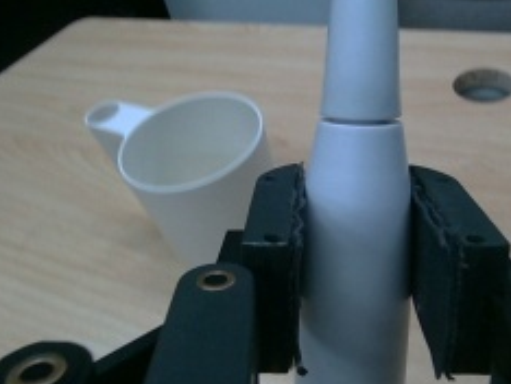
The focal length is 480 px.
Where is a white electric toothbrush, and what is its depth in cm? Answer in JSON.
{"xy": [354, 267], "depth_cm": 8.9}
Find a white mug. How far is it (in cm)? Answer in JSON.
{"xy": [184, 147], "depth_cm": 26.8}
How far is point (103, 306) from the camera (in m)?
0.29
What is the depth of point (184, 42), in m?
0.55
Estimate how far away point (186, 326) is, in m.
0.06
